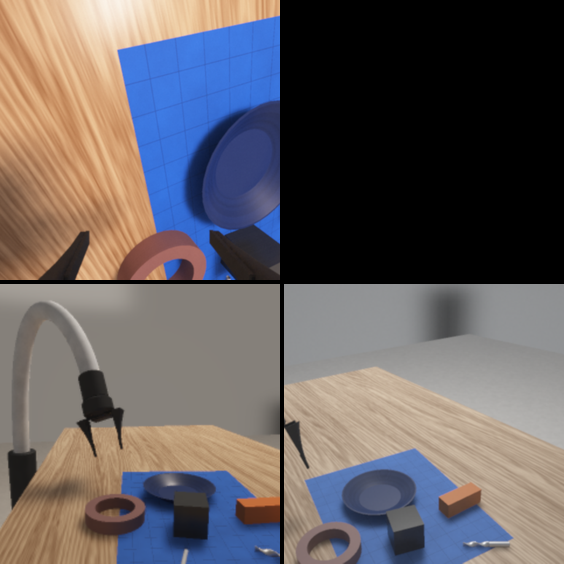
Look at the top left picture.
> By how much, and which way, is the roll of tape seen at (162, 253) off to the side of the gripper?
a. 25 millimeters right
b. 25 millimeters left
a.
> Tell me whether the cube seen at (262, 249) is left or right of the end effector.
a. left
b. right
b.
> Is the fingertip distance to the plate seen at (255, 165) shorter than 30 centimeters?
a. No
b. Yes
b.
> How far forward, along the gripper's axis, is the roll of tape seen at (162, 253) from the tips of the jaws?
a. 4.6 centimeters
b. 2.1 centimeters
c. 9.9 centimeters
c.
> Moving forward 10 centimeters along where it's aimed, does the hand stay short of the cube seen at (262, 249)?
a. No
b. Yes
b.
